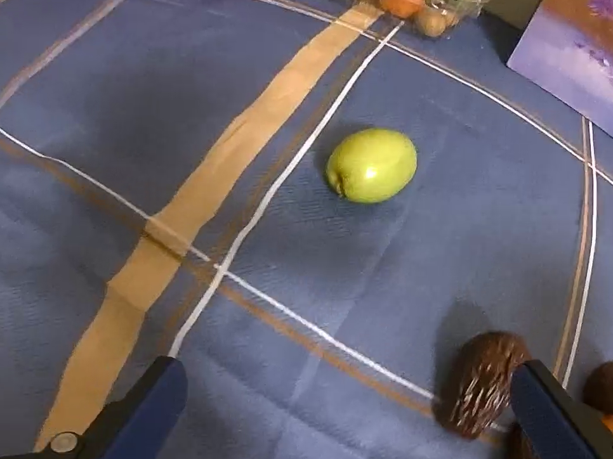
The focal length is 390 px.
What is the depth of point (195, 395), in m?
0.156
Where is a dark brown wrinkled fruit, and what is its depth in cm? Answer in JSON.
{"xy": [474, 395], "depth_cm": 16.3}
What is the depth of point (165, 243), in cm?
18.1
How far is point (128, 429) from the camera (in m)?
0.069
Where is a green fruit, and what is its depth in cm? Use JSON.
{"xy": [372, 163], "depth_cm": 19.3}
